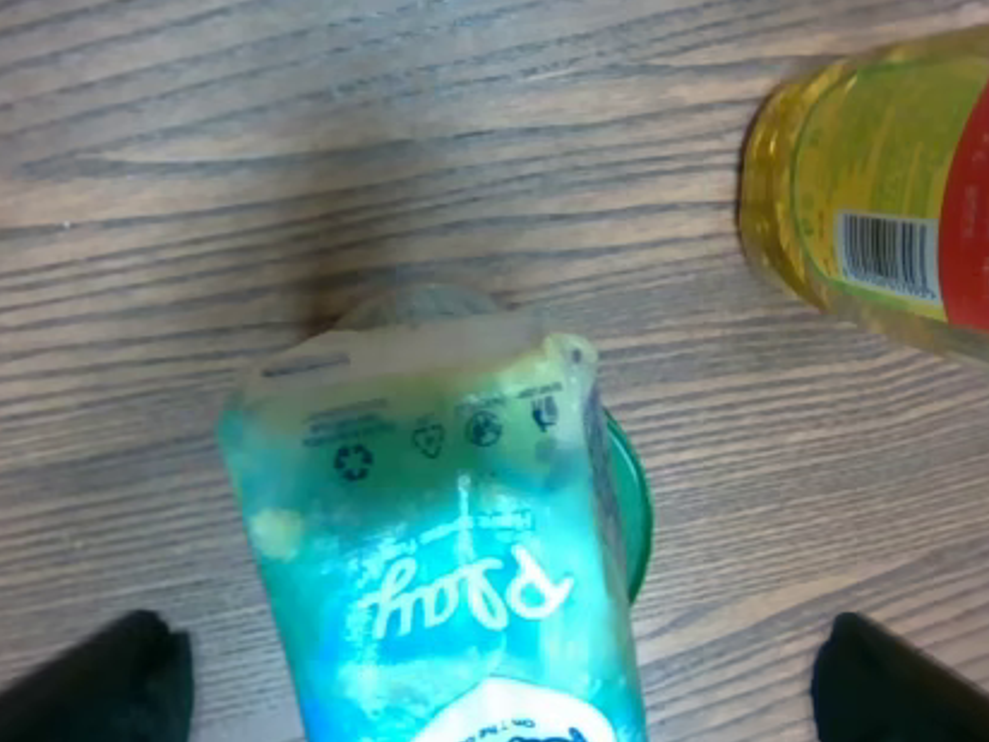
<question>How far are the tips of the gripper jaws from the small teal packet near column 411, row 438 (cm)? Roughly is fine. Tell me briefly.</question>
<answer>3 cm away.</answer>
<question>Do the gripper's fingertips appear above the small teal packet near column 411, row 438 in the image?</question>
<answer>No.</answer>
